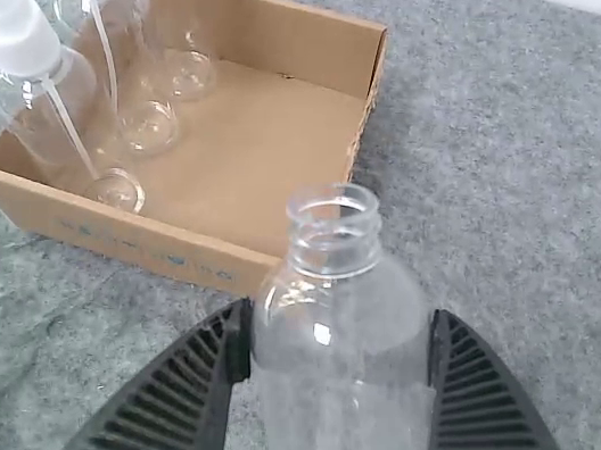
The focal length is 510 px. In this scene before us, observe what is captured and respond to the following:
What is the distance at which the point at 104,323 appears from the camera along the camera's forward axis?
26.5cm

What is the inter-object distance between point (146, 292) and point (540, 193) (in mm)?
246

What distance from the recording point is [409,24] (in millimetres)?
409

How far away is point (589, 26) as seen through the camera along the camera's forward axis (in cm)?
41.0

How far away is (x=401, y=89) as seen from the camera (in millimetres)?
369

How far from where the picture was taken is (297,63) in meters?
0.35

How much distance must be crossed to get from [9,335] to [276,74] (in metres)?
0.23

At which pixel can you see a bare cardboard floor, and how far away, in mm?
(264, 151), 336 mm

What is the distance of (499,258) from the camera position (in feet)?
0.98

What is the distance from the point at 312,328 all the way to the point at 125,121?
0.26 m

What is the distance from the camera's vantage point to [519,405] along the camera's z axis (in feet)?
0.31

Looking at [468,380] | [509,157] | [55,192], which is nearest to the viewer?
[468,380]

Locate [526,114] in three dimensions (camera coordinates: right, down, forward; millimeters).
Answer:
(160, -78, 362)

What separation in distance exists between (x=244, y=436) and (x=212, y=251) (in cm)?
8.8

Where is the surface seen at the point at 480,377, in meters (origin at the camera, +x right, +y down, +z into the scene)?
(0.037, 0.032, 0.104)

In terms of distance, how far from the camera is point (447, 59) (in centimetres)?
38.9

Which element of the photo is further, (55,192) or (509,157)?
(509,157)
